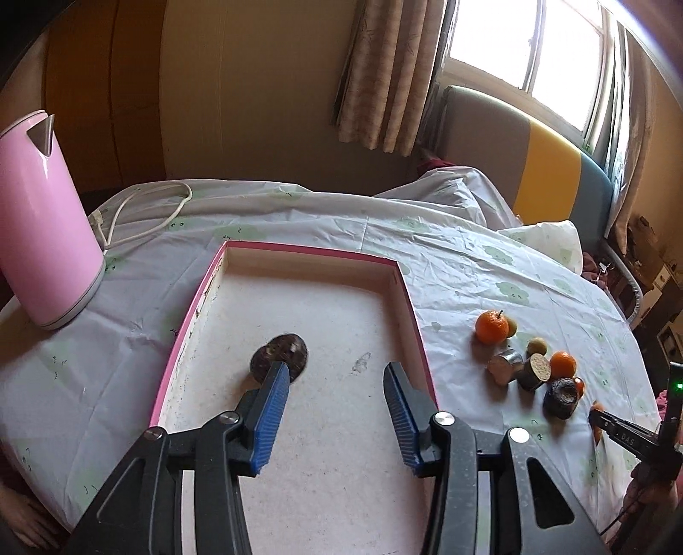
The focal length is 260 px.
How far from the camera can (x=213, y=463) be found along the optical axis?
53 mm

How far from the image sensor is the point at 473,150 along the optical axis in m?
0.790

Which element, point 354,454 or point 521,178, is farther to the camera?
point 521,178

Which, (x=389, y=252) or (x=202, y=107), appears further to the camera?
(x=202, y=107)

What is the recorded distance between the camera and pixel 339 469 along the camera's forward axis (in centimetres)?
14.9

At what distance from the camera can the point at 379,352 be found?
222 mm

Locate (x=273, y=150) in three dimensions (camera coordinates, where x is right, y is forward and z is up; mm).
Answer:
(-307, 1119, 726)

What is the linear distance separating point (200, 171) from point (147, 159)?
345 millimetres

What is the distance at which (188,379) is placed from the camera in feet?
0.564

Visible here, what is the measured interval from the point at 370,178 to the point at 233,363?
112.0cm

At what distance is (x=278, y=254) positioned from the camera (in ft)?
0.860

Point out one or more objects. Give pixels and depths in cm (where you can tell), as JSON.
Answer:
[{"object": "pink-rimmed tray", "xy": [404, 299], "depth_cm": 24.2}, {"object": "pink kettle", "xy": [41, 247]}, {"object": "dark wrinkled fruit", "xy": [280, 356]}]

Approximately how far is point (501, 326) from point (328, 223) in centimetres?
25.4

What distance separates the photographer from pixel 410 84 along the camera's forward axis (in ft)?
2.276

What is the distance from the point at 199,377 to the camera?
0.578 feet

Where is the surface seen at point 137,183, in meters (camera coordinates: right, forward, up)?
(-1.079, 1.025, 0.625)

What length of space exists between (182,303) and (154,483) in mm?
216

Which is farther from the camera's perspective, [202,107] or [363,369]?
[202,107]
